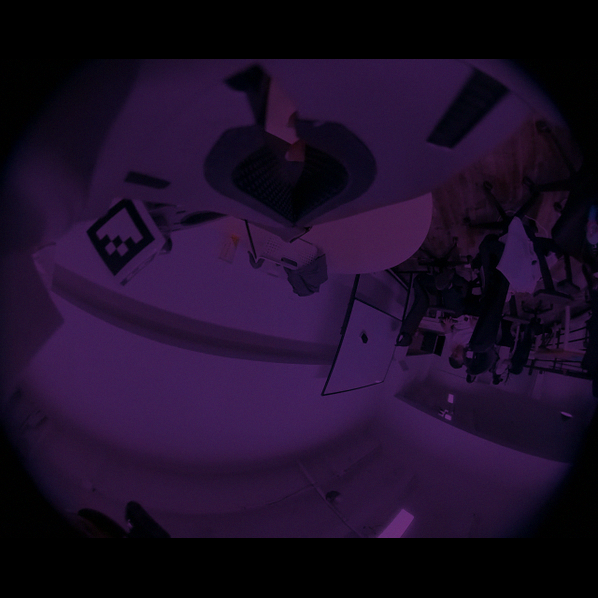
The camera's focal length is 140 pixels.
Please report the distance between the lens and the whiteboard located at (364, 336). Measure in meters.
1.189 meters

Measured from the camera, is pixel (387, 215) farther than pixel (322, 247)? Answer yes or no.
No

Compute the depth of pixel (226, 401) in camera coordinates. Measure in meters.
0.815 meters

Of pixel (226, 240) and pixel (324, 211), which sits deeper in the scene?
Pixel (226, 240)

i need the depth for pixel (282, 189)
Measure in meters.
0.086 meters

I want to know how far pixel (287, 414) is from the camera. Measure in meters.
1.083 meters

